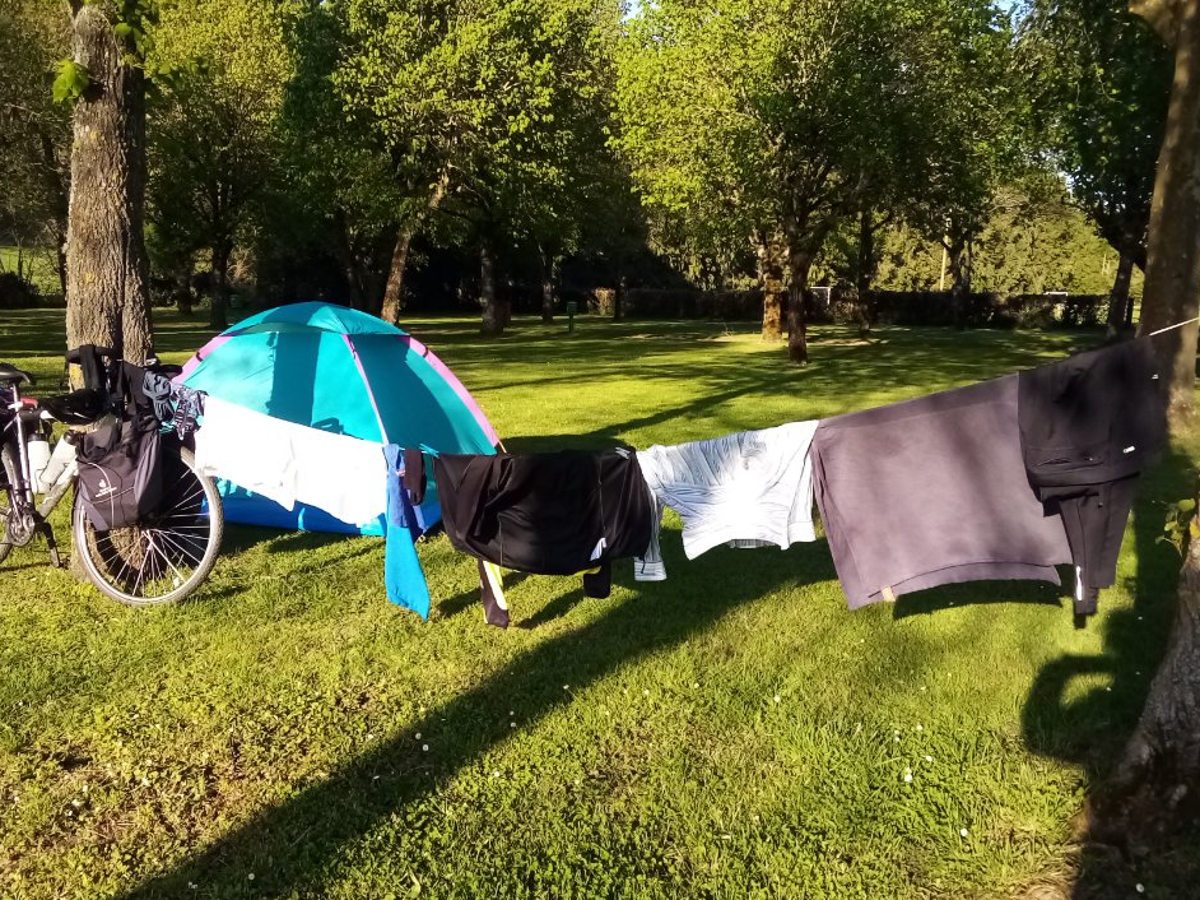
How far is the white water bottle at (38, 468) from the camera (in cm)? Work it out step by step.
Opposite edges: (35, 438), (40, 492)
Physical size: about 33.0 cm
Size in the image = sqrt((40 - 35)^2 + (492 - 438)^2) = 54 px
Focal length: about 950 px
Distance = focal length * physical size / size in the image = 950 * 33.0 / 54 = 580.6 cm
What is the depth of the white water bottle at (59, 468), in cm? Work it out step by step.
Opposite edges: (69, 436), (42, 491)
Physical size: about 36.8 cm
Size in the image = sqrt((69 - 42)^2 + (491 - 436)^2) = 61 px
Distance = focal length * physical size / size in the image = 950 * 36.8 / 61 = 573.1 cm
